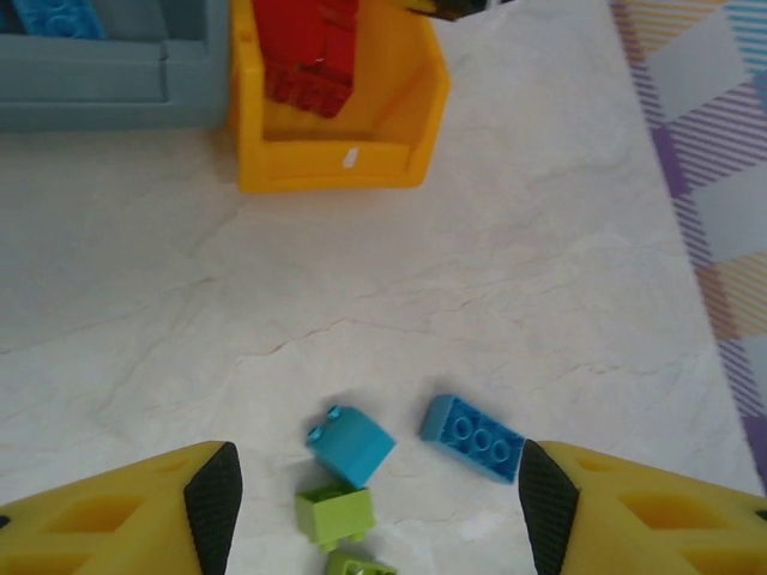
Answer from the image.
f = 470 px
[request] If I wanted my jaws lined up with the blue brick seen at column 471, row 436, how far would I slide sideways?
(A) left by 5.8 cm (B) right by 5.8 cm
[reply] B
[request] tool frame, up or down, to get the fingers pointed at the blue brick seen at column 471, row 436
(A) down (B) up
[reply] A
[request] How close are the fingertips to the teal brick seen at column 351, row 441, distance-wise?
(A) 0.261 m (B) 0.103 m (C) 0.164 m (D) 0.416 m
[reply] C
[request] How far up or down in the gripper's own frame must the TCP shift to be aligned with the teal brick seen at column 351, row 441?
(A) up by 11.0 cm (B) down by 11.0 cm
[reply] B
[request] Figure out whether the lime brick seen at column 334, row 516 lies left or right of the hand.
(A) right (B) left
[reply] B
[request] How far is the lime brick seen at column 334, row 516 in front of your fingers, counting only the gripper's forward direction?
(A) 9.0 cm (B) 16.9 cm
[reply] A
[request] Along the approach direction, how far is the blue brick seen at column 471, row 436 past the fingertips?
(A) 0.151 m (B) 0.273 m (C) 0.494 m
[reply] A
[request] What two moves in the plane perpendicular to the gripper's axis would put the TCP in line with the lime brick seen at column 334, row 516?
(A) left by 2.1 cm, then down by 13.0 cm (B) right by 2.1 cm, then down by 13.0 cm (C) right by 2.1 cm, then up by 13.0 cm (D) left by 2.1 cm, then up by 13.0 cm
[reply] A
